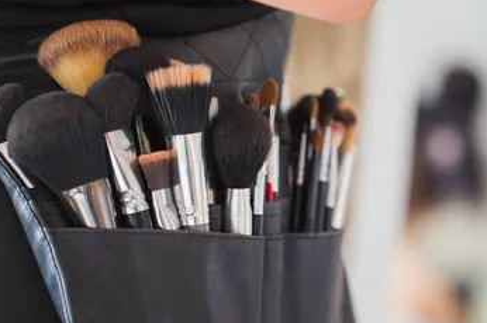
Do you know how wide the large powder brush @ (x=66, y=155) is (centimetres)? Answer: About 5.3 centimetres.
